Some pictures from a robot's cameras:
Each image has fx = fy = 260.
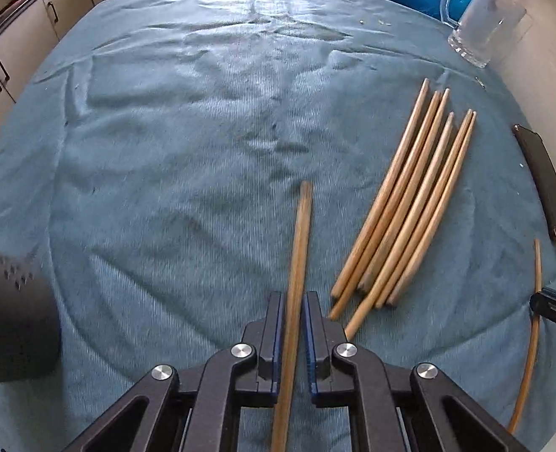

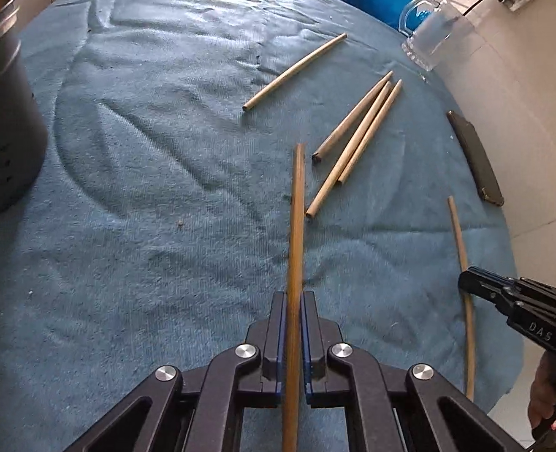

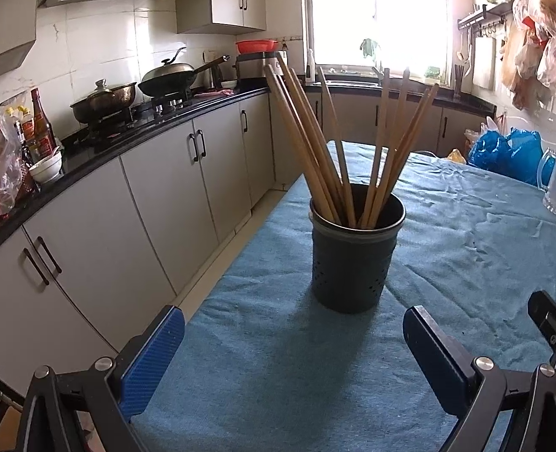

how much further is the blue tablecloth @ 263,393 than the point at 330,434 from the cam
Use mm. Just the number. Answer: 32
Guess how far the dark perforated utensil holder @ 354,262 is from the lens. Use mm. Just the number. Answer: 193
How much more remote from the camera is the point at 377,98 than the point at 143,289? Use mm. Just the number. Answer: 405
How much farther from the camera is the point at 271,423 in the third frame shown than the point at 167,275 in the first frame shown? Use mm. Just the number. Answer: 27
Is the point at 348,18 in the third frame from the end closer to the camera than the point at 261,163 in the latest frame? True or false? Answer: true
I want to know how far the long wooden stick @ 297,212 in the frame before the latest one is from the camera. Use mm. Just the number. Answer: 151
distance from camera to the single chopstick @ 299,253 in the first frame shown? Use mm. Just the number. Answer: 134
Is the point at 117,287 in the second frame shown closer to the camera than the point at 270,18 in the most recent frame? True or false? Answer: true
